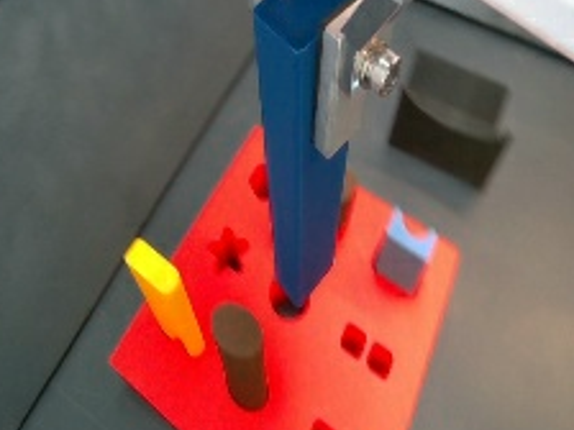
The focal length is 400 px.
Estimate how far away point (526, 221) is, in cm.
45.3
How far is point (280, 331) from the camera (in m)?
0.347
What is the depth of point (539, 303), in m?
0.411
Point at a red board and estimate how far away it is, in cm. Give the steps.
Position in the image: (344, 374)
Opposite edges: (176, 262), (412, 410)
Apparent size = sqrt((412 - 176)^2 + (410 - 262)^2) = 279 px
Actual size: about 22.6 cm
Depth = focal length * actual size / apparent size = 400 * 22.6 / 279 = 32.4 cm
